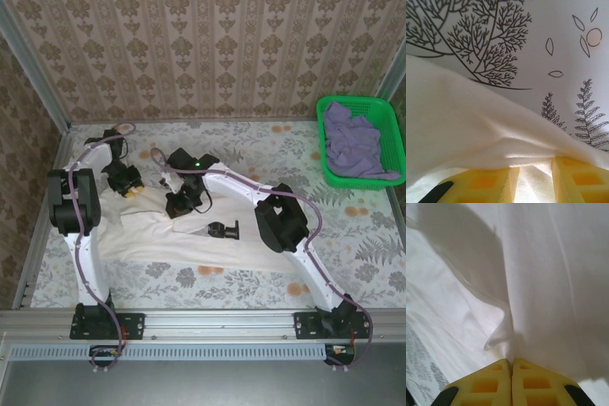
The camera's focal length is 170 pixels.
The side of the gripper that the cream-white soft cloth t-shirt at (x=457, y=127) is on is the left.
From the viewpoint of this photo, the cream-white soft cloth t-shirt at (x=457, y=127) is 0.072m away.
